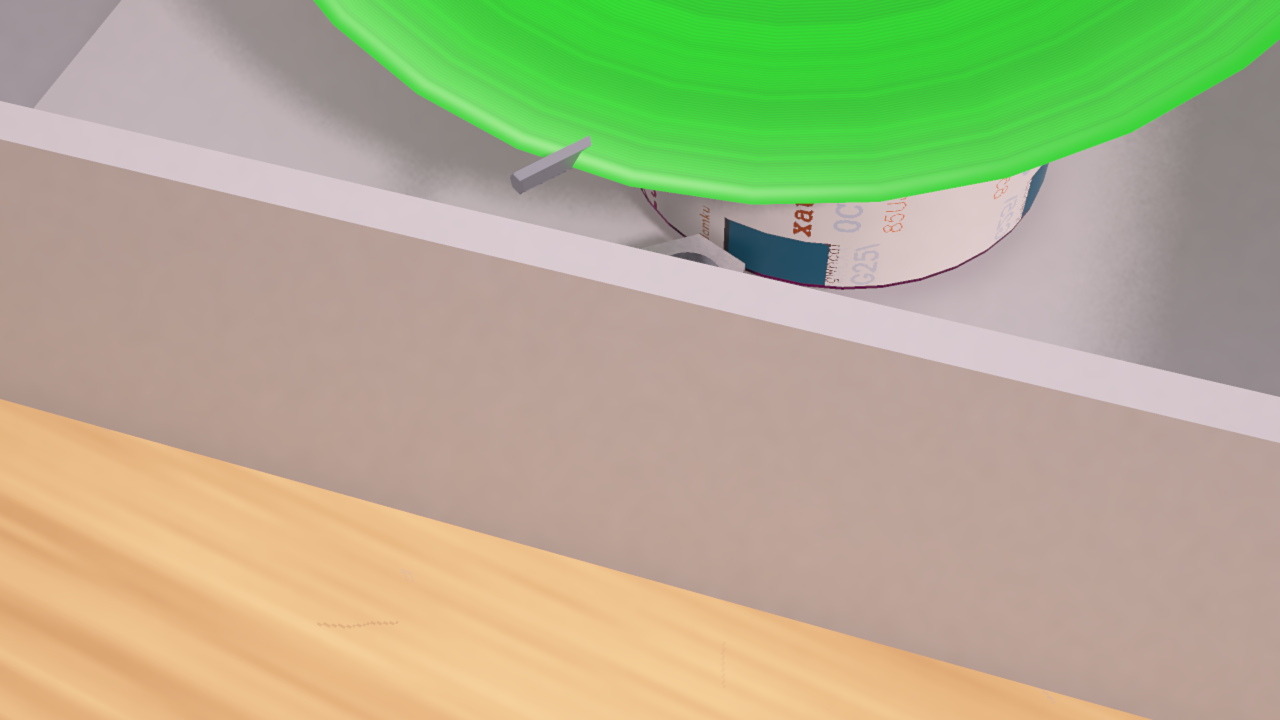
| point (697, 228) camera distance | 27.5 cm |
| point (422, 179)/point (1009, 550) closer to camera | Point (1009, 550) |
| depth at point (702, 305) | 18.3 cm |
